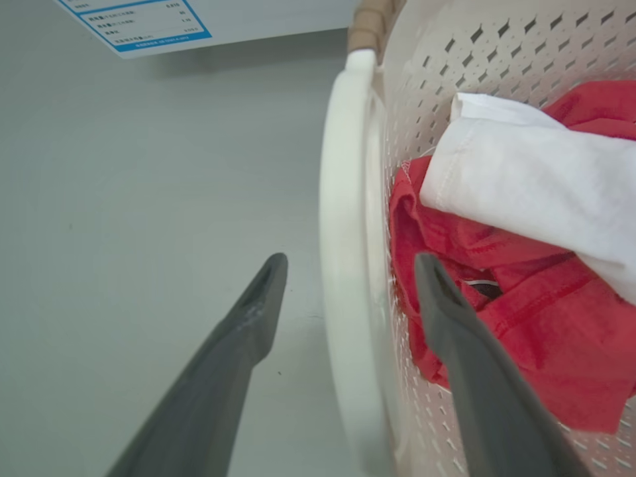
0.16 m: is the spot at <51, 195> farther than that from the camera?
yep
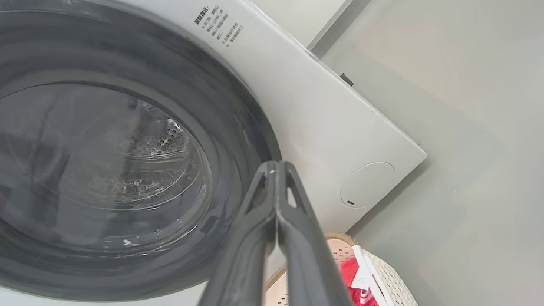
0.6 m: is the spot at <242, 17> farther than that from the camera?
nope
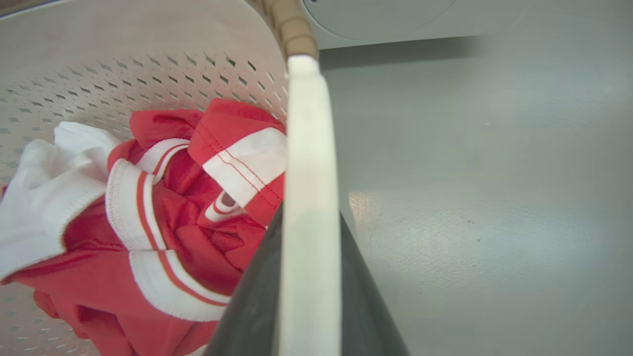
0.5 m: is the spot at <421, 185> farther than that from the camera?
nope
